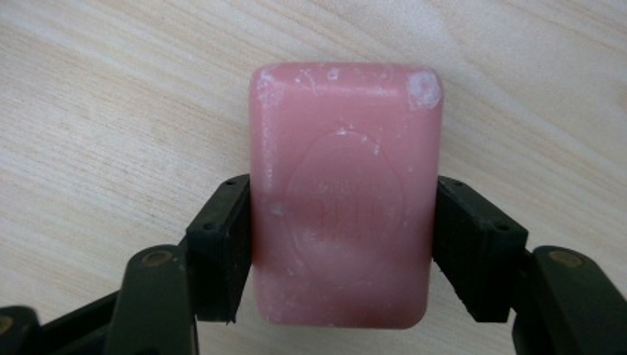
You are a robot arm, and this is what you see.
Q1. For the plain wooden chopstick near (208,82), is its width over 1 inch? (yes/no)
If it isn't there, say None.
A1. None

Q2. Is a pink soap bar visible? (yes/no)
A2. yes

